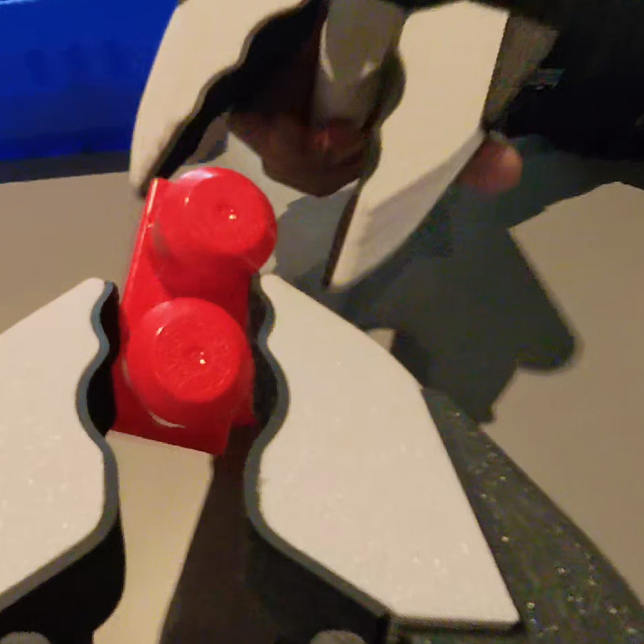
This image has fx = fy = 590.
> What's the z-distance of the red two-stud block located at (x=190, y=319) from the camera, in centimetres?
Approx. 11.4 centimetres.
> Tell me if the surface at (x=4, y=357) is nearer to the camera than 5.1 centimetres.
Nope.
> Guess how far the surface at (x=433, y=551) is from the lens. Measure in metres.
Approx. 0.075 metres.
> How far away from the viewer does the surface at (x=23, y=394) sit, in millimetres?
Approx. 84 millimetres.
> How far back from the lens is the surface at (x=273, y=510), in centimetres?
Approx. 7.5 centimetres.
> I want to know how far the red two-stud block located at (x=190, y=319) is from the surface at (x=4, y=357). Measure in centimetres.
Approx. 3.6 centimetres.
